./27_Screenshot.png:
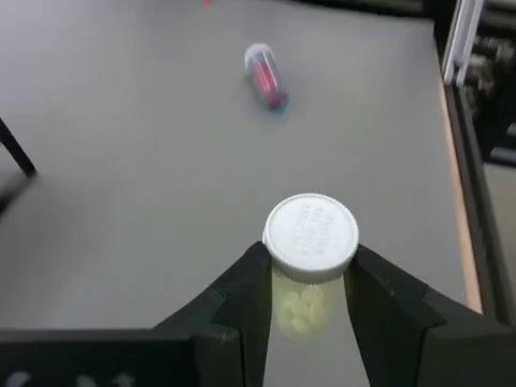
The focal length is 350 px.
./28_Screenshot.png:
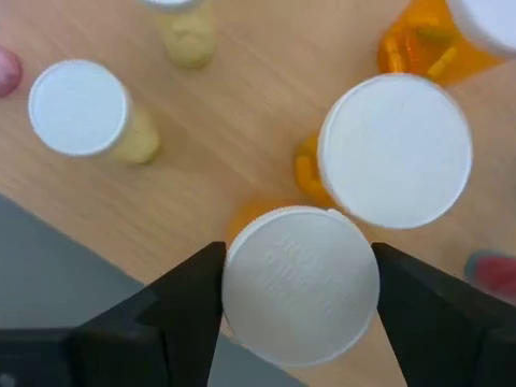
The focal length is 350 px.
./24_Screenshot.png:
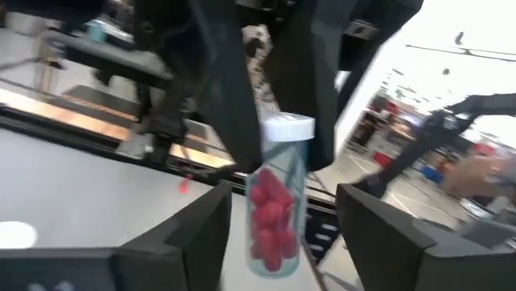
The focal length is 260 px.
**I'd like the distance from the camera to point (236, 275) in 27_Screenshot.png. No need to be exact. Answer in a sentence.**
It's 8 centimeters away.

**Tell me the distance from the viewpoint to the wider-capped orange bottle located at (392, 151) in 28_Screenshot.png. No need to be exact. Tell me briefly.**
8 centimeters from the camera.

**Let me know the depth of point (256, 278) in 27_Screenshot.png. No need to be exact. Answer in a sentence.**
It's roughly 8 centimeters from the lens.

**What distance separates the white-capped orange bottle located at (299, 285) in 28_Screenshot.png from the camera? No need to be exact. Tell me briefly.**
9 centimeters, roughly.

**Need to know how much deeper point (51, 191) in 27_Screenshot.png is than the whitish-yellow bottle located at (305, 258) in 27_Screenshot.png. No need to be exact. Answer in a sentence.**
The gap is 13 centimeters.

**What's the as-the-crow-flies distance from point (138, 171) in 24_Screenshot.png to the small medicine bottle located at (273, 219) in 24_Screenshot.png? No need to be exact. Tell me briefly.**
Roughly 48 centimeters in a straight line.

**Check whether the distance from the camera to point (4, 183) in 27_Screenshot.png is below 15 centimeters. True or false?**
False.

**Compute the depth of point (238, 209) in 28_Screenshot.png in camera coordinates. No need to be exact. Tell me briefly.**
Roughly 13 centimeters.

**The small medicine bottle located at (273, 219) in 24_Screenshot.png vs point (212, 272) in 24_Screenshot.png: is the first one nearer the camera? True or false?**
False.

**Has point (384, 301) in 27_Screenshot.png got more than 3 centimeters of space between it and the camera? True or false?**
True.

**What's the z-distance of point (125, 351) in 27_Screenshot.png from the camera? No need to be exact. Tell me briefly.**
Roughly 4 centimeters from the viewpoint.

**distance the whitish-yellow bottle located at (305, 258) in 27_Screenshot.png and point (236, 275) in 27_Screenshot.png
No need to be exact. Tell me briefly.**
About 2 centimeters.

